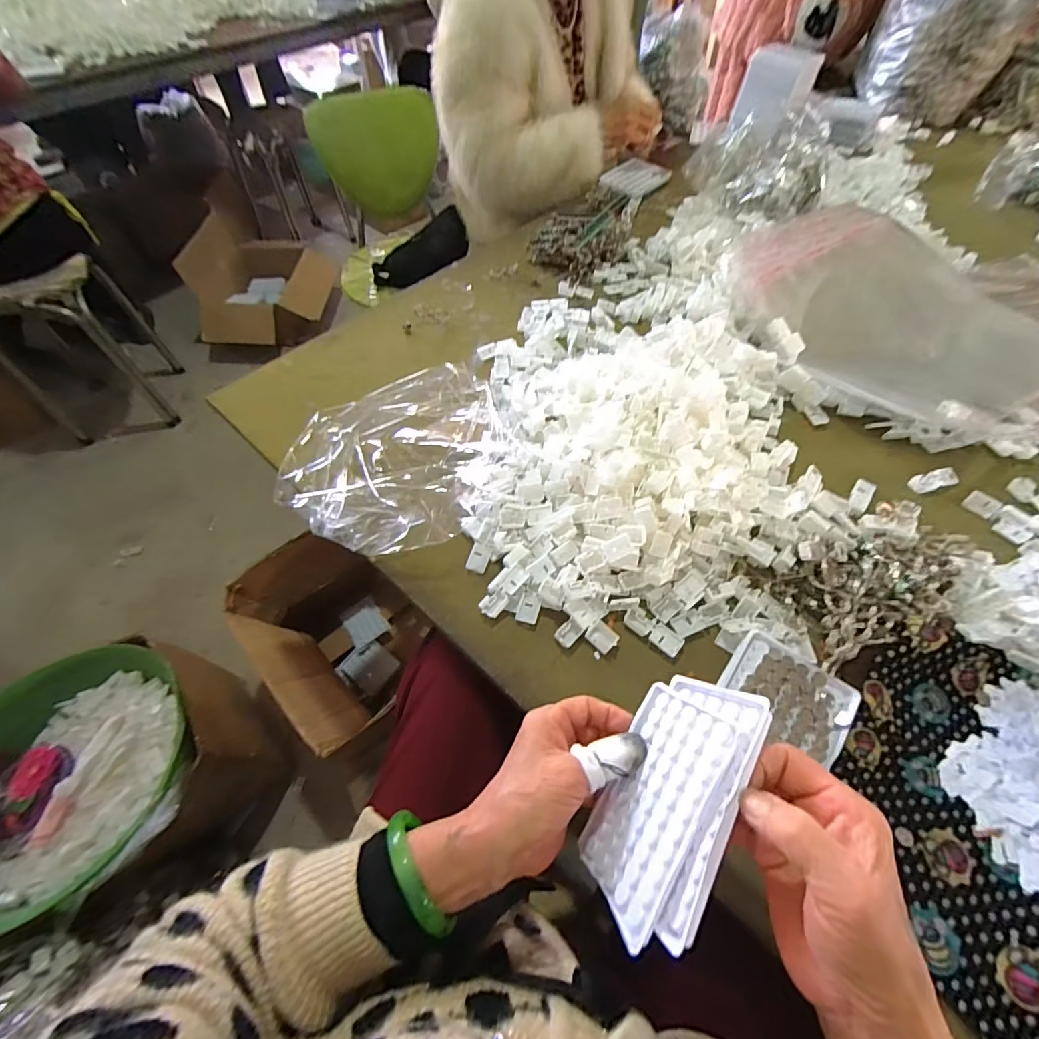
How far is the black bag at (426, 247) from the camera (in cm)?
126.7
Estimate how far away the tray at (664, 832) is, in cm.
28.5
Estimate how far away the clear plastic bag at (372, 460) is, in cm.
49.8
